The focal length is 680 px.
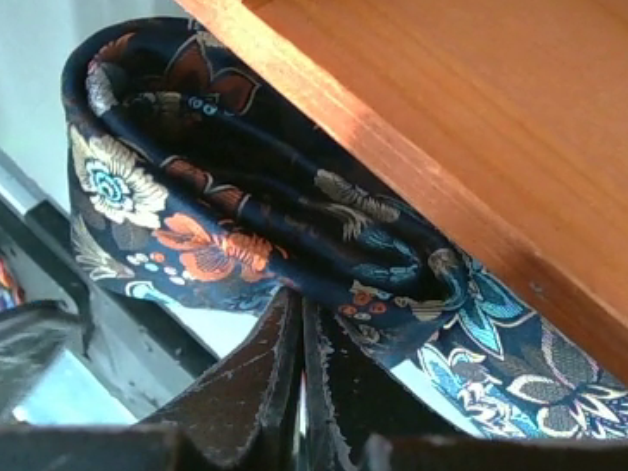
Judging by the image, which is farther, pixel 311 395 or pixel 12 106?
pixel 12 106

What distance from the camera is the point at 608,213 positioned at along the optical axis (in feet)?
0.203

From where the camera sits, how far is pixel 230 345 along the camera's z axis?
26.7 cm

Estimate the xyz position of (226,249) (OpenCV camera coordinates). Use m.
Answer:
(-0.015, 0.002, 0.118)

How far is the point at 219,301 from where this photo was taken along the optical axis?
135 millimetres

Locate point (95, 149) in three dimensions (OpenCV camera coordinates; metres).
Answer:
(-0.038, -0.015, 0.119)

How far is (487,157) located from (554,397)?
0.084 meters

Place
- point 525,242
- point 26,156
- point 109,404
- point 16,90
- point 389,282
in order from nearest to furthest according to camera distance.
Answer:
point 525,242 < point 389,282 < point 16,90 < point 26,156 < point 109,404

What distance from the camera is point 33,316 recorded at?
0.135 meters

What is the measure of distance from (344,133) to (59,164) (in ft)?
0.725

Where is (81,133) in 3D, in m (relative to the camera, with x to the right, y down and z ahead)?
(-0.041, -0.018, 0.120)

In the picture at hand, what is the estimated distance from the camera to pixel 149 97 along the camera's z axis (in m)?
0.122

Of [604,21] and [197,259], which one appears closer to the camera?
[604,21]

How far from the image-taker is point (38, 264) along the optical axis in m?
0.325

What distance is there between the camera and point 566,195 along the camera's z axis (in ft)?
0.202

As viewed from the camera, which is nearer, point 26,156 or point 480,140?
point 480,140

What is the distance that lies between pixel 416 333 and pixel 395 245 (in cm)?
2.0

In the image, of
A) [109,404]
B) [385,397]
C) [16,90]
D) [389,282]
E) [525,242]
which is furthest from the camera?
[109,404]

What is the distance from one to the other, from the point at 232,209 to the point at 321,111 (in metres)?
0.054

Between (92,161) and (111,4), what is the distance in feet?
0.219

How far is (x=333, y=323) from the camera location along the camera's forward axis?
117mm

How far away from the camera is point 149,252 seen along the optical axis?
0.430 ft
